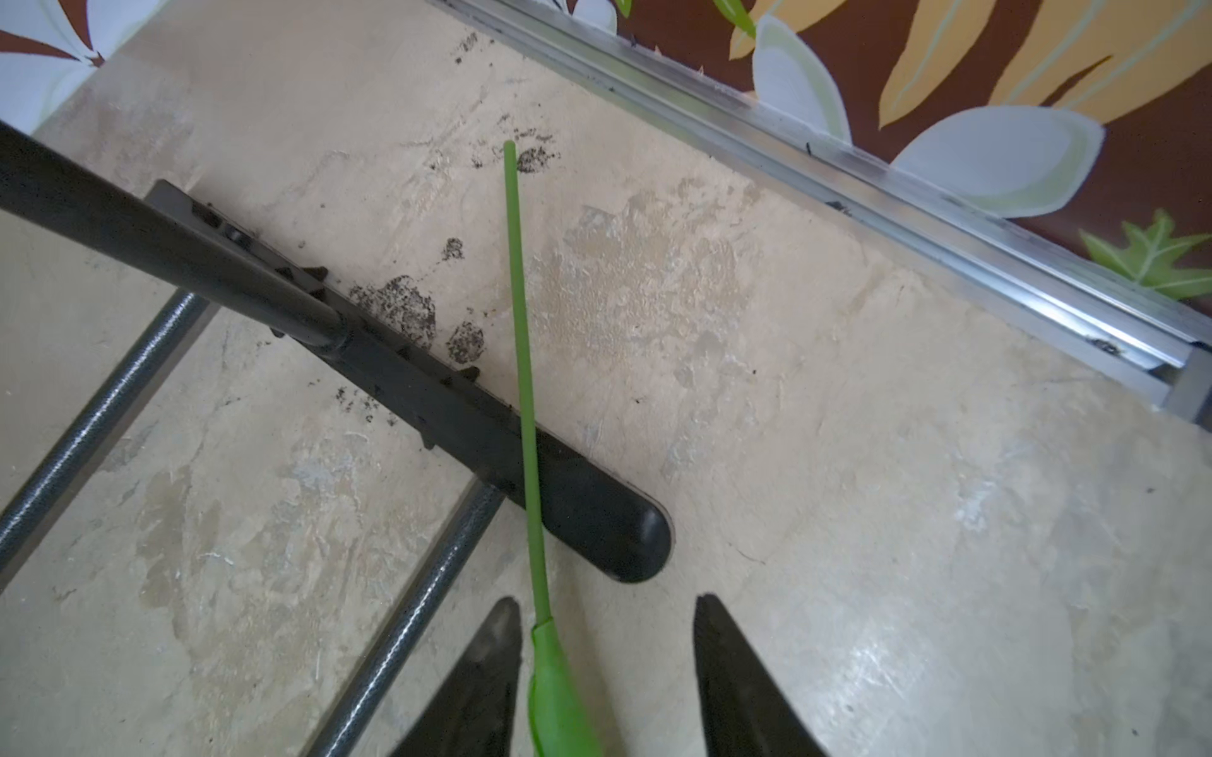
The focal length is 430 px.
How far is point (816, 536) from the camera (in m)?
0.154
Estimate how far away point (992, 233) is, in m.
0.221
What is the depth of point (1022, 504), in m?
0.147
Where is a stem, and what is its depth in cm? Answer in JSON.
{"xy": [511, 148], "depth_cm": 22.4}
